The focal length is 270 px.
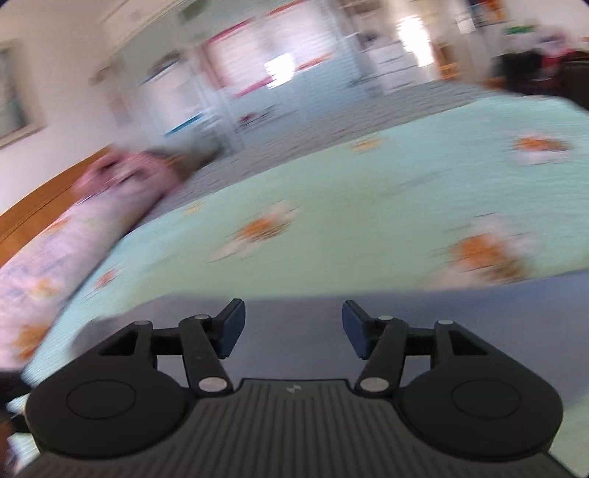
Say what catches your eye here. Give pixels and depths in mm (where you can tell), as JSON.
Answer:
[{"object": "quilt", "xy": [368, 205], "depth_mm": 400}, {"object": "wooden headboard", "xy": [44, 194]}, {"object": "pink floral pillow", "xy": [55, 257]}]

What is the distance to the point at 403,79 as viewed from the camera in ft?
6.003

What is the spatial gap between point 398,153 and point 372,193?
6.54 inches

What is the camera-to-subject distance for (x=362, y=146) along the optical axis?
646 mm

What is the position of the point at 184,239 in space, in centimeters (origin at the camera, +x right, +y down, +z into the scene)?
(-26.7, -0.3, 62.6)

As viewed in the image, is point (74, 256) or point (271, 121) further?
point (271, 121)

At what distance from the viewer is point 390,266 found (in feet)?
0.902

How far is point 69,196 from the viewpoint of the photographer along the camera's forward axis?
1155 millimetres

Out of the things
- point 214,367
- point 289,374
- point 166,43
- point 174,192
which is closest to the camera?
point 214,367

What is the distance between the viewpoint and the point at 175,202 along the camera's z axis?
3.515 ft

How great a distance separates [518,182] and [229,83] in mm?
2257

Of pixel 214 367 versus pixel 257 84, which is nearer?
pixel 214 367

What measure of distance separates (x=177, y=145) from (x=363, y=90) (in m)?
1.711

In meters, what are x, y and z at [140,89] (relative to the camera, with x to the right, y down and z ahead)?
(-1.447, -1.415, 1.972)

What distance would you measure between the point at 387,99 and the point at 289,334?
1219 millimetres

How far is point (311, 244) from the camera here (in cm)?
37.4

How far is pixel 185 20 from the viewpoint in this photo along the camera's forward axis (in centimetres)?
163.3

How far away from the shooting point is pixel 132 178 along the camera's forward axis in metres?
1.115
